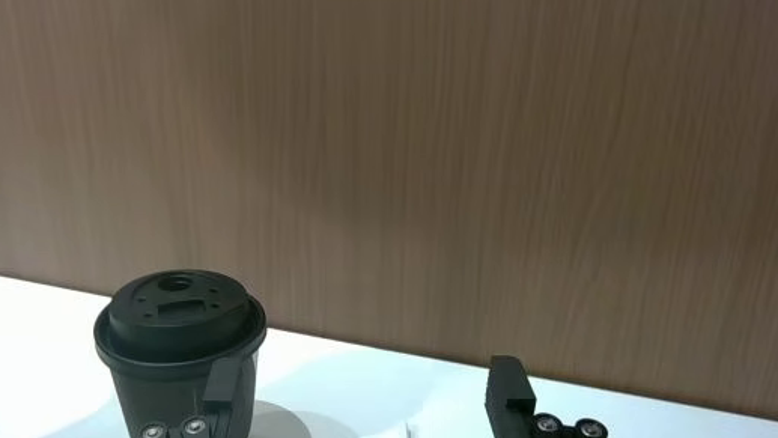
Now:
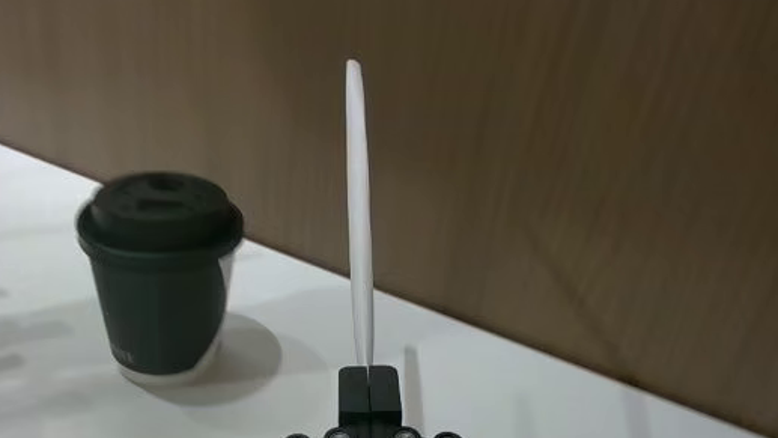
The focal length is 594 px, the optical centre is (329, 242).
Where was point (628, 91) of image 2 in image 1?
[587, 131]
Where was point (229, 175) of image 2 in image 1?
[201, 258]
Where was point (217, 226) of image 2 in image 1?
[243, 321]
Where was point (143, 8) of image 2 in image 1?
[89, 105]
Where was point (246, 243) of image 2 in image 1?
hidden
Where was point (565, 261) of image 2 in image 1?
[551, 290]
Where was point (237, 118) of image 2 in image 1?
[204, 201]
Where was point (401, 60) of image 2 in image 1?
[370, 128]
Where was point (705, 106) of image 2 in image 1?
[655, 136]
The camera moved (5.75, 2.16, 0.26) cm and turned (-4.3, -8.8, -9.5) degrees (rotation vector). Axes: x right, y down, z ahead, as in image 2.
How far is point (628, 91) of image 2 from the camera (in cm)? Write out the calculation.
Same point in image 1: (587, 131)
Lens distortion: small
With the camera's turn undone = (587, 131) rotated by (4.3, 8.8, 9.5) degrees = (730, 129)
Shift in x = 730 - 628 = 102 px
Pixels from centre = 730 - 329 = 401 px
Depth = (focal length × move right - pixels from centre × move ahead) / shift = (594 × 5.75 - 401 × 0.26) / 102 = (3415.5 - 104.26) / 102 = 3311.24 / 102 = 32.5 cm
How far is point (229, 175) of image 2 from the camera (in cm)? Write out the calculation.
Same point in image 1: (201, 258)
Lens distortion: small
With the camera's turn undone = (201, 258) rotated by (4.3, 8.8, 9.5) degrees = (296, 200)
Shift in x = 296 - 229 = 67 px
Pixels from centre = 296 - 329 = -33 px
Depth = (focal length × move right - pixels from centre × move ahead) / shift = (594 × 5.75 - (-33) × 0.26) / 67 = (3415.5 - (-8.58)) / 67 = 3424.08 / 67 = 51.1 cm
